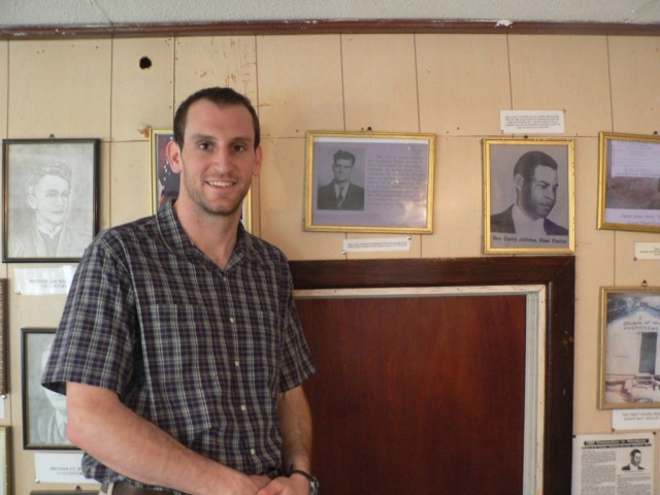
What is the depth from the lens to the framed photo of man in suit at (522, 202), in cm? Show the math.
Opposite edges: (524, 138), (524, 254)
True size parallel to the image plane ≈ 37.4 cm
Apparent size = 254 − 138 = 116 px
Focal length ≈ 450 px
Depth = focal length × true size / apparent size = 450 × 37.4 / 116 = 145.1 cm
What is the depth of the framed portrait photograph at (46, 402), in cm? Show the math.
Opposite edges: (43, 328), (48, 450)
True size parallel to the image plane ≈ 37.9 cm
Apparent size = √((48 − 43)² + (450 − 328)²) = 122 px
Depth = focal length × true size / apparent size = 450 × 37.9 / 122 = 139.8 cm
